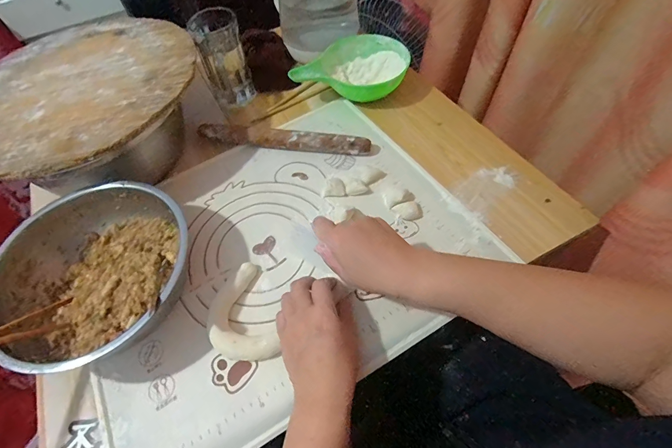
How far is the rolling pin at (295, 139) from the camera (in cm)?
55.0
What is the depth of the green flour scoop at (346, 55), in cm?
61.2
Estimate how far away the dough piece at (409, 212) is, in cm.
46.6
